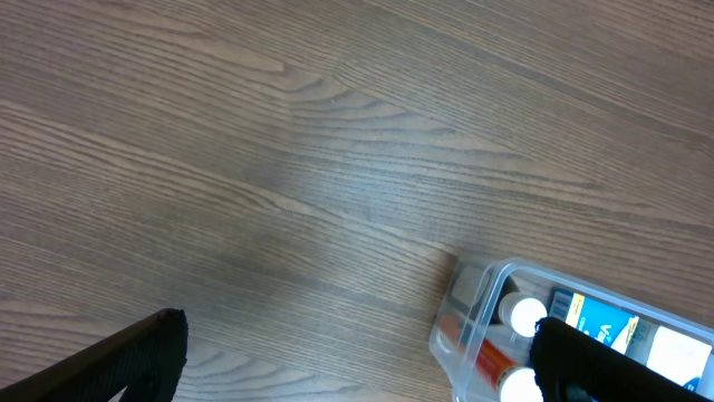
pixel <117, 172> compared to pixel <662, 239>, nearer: Pixel <117, 172>
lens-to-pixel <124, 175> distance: 13 inches
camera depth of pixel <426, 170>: 15 inches
